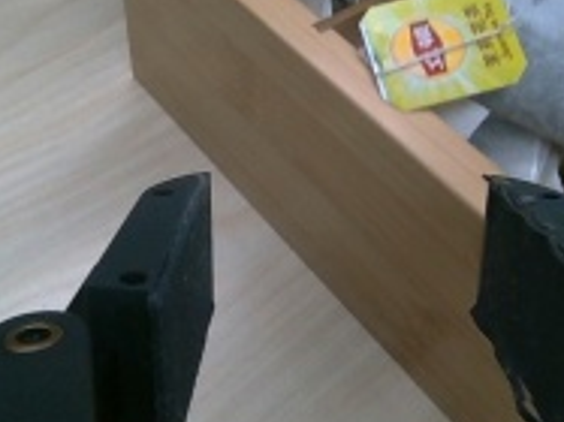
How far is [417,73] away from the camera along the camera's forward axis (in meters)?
0.143

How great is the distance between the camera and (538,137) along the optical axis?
158 millimetres

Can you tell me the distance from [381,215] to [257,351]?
58mm

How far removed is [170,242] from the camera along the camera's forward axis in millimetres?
83

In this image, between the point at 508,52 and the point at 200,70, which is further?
the point at 200,70

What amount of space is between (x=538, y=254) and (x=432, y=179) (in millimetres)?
52

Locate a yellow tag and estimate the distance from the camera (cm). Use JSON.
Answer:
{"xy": [441, 46], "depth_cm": 14.5}

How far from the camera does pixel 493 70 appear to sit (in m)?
0.141

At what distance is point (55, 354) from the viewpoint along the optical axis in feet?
0.218

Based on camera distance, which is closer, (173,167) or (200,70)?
(200,70)

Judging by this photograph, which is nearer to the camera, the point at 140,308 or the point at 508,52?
the point at 140,308

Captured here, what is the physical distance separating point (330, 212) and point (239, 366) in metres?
0.050

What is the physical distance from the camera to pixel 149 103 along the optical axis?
0.238 metres

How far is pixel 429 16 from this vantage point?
148 millimetres

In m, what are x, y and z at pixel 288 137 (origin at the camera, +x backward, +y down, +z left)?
(-0.174, -0.020, -0.002)

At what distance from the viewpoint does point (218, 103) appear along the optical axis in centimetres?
19.8

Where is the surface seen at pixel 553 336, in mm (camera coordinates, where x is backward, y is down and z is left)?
(-80, 15, -34)

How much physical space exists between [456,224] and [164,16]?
0.374 ft
